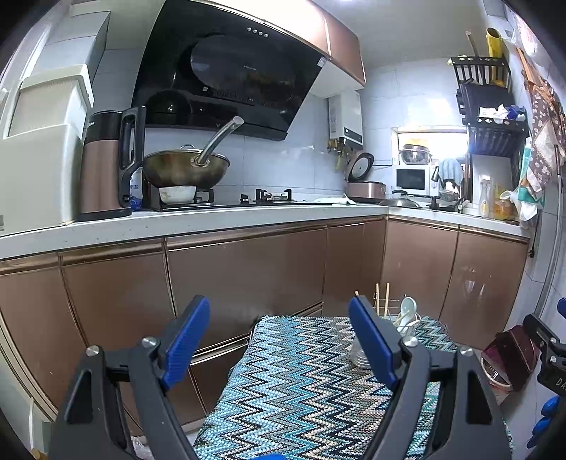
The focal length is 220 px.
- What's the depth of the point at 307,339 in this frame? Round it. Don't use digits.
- fifty-four centimetres
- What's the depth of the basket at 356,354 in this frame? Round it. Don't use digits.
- forty-two centimetres
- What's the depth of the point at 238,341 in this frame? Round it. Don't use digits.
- sixty centimetres
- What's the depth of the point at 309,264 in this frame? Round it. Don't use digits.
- seventy-six centimetres
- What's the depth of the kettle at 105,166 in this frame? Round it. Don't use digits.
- thirty-five centimetres
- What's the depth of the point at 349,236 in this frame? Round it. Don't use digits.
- ninety-one centimetres
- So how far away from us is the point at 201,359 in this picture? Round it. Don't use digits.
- fifty-three centimetres
